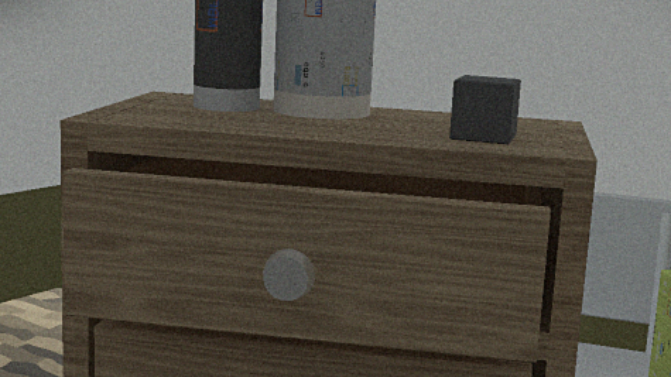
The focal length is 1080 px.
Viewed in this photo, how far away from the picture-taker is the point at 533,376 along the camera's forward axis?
804 mm

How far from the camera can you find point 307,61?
715mm

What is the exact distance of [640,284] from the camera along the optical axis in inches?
103.07

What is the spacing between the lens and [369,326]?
0.588 meters

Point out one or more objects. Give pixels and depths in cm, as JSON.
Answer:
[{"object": "bottle", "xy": [228, 13], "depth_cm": 71.9}, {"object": "block", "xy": [485, 109], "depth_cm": 64.9}]

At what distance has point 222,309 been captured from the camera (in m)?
0.600

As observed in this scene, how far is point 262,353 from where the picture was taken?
0.649 meters
